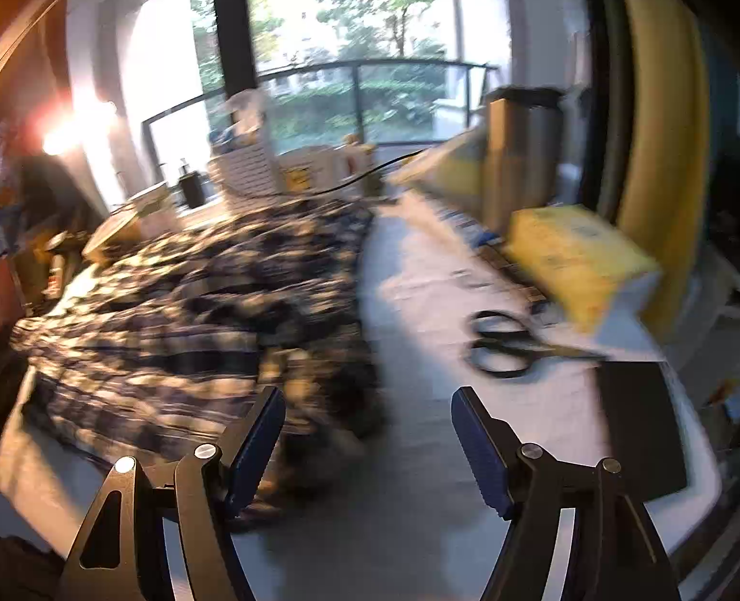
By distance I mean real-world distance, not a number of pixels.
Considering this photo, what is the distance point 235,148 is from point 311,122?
173.5cm

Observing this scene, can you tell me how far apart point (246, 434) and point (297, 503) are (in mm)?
77

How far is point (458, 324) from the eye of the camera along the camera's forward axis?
20.7 centimetres

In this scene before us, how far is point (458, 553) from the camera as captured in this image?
0.094 m

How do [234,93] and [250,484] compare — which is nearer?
[250,484]

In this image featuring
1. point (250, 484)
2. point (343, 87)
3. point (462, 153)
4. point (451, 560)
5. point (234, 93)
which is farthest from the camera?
point (343, 87)

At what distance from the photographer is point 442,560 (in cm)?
9.3

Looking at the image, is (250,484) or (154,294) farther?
(154,294)

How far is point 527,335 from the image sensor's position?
0.187 metres

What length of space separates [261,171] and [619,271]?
17.41 inches

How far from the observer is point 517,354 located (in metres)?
0.177

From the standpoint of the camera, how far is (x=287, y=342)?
17.8 centimetres

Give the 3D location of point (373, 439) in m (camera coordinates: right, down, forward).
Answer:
(0.002, 0.076, 0.149)

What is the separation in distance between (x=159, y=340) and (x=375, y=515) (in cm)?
18.5

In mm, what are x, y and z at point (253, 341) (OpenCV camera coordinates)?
(-75, 26, 179)

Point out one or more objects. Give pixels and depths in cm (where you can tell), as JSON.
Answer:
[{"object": "yellow box", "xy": [573, 261], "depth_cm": 18.2}, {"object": "pale table", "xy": [419, 285], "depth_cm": 24.7}, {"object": "window", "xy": [352, 83]}]

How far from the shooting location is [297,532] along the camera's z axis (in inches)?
4.33

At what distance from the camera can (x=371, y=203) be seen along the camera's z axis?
390mm
